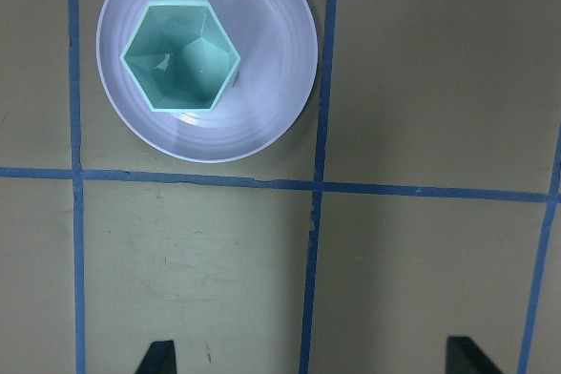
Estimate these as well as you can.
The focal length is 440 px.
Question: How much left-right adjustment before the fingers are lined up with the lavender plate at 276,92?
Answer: In the left-right direction, the lavender plate at 276,92 is displaced from the claw by 0.012 meters left.

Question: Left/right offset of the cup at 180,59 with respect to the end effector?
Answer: Taken left-right from the claw, the cup at 180,59 is located 0.103 meters left.

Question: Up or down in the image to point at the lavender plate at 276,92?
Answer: Per the wrist feed, pointing the jaws at the lavender plate at 276,92 needs a move up.

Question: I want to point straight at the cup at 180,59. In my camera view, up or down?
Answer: To be aimed dead at the cup at 180,59, I should move in my camera view up.

